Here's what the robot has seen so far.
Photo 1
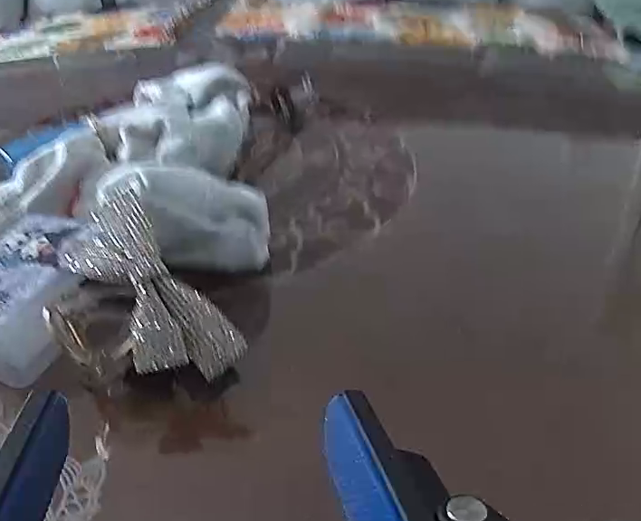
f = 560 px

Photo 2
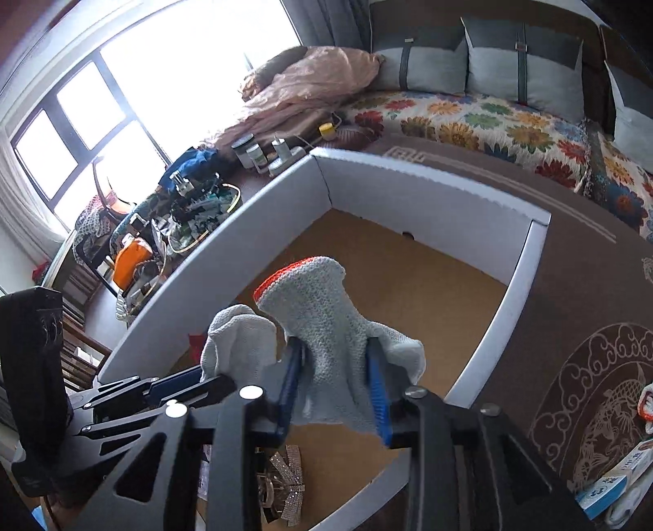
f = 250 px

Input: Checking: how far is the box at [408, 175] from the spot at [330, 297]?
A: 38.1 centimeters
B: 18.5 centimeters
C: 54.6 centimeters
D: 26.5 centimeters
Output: B
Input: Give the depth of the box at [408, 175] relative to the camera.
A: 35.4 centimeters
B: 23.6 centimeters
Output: B
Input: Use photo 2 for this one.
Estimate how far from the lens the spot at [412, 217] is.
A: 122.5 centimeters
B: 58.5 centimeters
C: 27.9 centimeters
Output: C
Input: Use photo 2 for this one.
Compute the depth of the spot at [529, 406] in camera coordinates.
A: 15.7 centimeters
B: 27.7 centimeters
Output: A
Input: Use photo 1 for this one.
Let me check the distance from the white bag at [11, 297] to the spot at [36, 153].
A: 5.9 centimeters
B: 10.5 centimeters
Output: B
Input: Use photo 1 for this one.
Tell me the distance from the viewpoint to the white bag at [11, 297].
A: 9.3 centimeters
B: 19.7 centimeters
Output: B
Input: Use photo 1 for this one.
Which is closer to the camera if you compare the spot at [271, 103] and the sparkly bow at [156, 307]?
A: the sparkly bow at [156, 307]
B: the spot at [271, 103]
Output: A
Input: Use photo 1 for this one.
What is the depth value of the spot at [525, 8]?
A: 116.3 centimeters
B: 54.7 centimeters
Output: A
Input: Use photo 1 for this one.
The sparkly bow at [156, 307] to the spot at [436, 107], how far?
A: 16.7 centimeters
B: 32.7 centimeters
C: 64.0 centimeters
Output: B
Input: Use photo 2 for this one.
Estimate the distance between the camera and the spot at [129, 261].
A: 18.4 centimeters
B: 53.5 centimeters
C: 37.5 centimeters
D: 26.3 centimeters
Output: B
